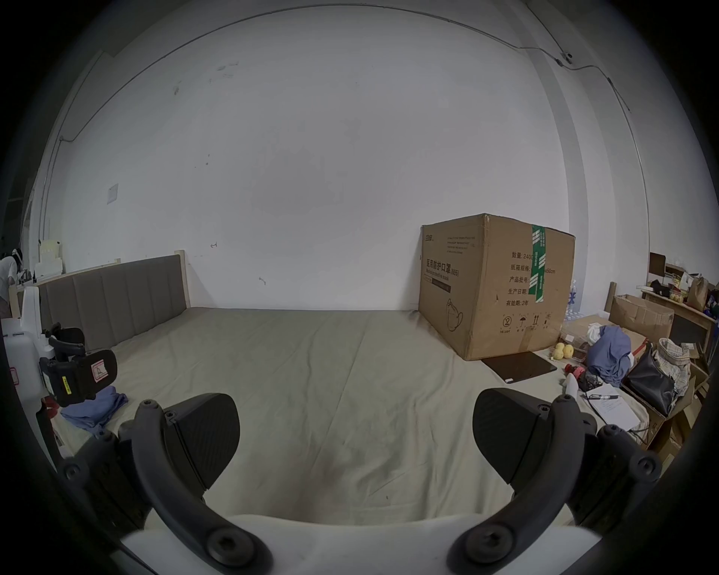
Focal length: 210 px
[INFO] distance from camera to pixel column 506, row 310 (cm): 62.4
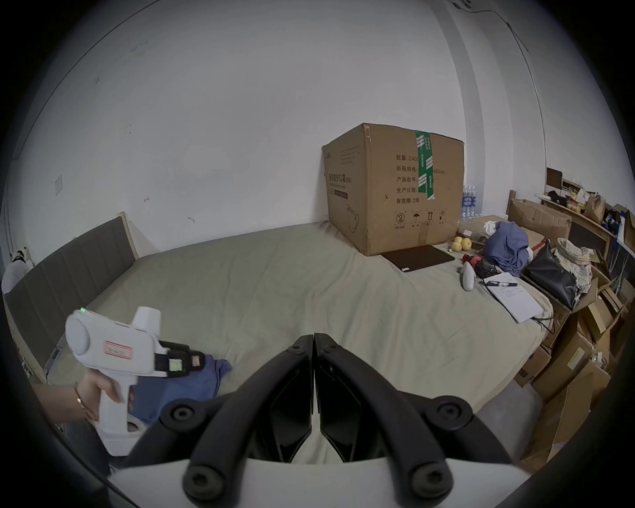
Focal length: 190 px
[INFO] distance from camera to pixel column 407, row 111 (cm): 104.1
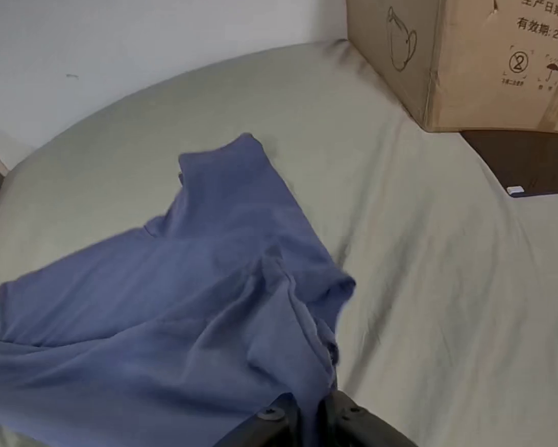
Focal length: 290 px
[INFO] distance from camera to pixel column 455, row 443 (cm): 16.9
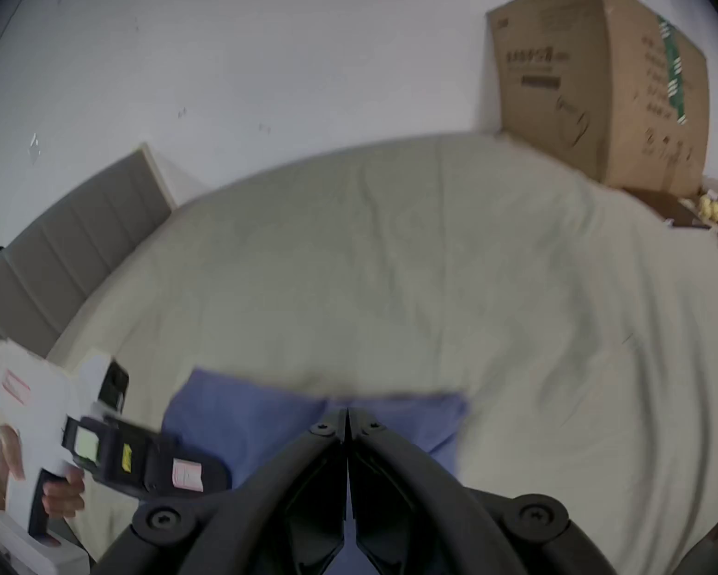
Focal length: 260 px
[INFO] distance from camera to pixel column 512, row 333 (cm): 20.8
